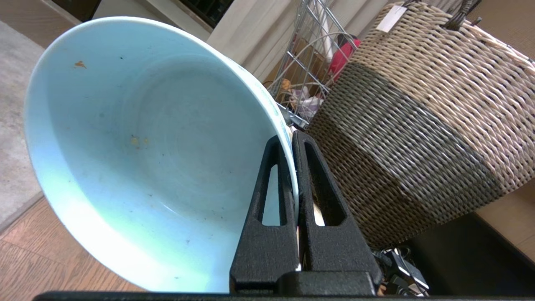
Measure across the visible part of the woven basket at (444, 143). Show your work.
Actual size ≈ 36.0 cm
Opposite edges: (385, 33), (479, 206)
Apparent size = √((479 - 385)² + (206 - 33)²) = 197 px
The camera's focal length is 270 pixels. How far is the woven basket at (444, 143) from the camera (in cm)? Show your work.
Distance from the camera = focal length · actual size / apparent size = 270 · 36.0 / 197 = 49.3 cm
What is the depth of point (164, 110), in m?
0.164
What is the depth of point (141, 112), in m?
0.161
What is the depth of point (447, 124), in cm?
45.0
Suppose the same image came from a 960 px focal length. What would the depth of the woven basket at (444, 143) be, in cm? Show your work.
Distance from the camera = focal length · actual size / apparent size = 960 · 36.0 / 197 = 175.4 cm
